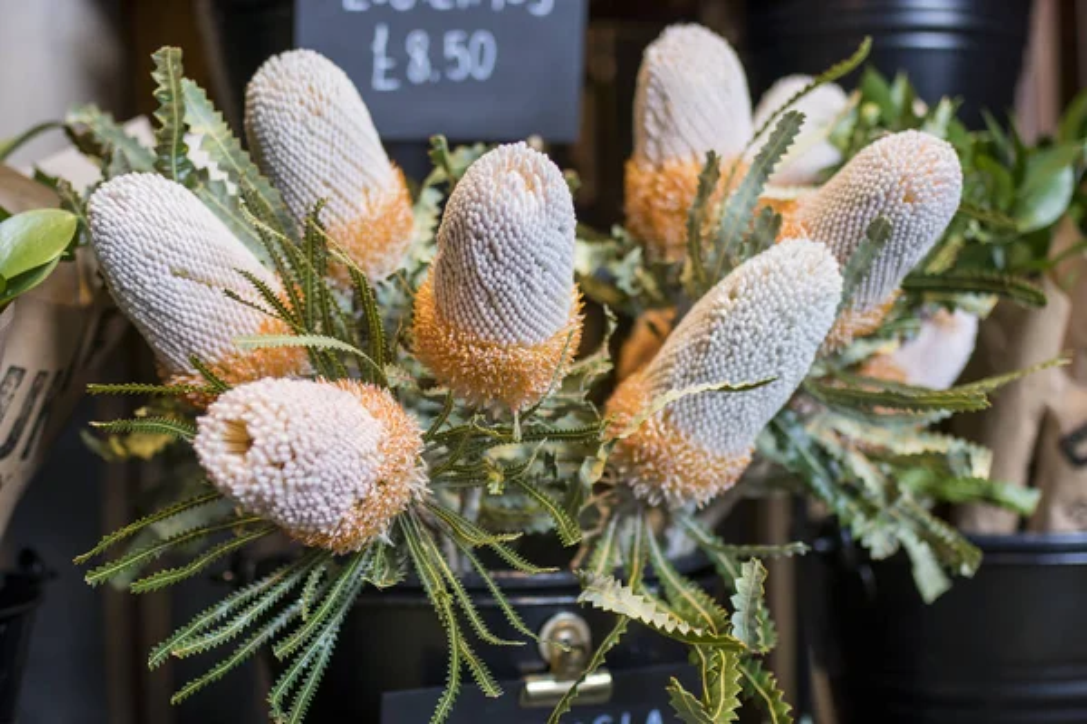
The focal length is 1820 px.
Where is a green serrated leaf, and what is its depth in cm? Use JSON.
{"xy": [645, 612], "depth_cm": 77.2}
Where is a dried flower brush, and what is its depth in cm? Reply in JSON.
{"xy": [502, 283], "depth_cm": 74.4}
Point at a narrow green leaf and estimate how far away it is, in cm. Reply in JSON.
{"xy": [162, 549], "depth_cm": 78.3}
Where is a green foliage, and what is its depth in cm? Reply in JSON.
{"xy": [171, 116], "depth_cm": 84.6}
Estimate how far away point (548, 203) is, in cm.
73.3
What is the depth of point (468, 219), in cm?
73.2
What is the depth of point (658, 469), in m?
0.834
